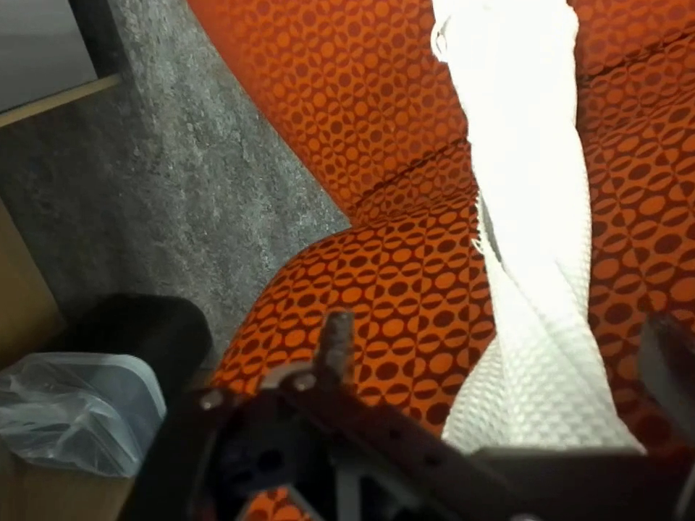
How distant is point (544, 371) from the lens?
0.661ft

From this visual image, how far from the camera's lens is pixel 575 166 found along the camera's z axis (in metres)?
0.29

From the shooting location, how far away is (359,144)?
521 mm

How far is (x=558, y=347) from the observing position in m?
0.21

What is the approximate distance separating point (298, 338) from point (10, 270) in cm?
141.4

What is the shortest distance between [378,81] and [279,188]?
697 mm

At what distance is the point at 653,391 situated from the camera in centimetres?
14.3

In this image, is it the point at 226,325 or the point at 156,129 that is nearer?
the point at 156,129

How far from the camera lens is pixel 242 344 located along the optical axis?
1.113ft

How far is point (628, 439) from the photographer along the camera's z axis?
17.0cm

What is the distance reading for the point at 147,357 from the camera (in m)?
1.24

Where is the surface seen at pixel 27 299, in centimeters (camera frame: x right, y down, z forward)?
(-85.2, 10.4, 150.0)

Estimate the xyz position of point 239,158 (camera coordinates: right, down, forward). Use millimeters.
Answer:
(-228, -218, 1161)

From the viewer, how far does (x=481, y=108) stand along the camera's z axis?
0.34 metres

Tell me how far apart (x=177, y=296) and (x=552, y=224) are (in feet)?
4.27

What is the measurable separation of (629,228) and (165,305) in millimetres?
1307

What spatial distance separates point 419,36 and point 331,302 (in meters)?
0.28

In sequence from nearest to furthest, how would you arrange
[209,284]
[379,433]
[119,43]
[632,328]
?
[379,433]
[632,328]
[119,43]
[209,284]

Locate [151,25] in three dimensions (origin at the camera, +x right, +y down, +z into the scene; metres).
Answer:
(-0.379, -0.459, 1.075)

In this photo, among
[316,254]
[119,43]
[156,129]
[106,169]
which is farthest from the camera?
[106,169]

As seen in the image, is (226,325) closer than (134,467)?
No

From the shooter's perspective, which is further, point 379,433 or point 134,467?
point 134,467

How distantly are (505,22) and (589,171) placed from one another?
0.468ft
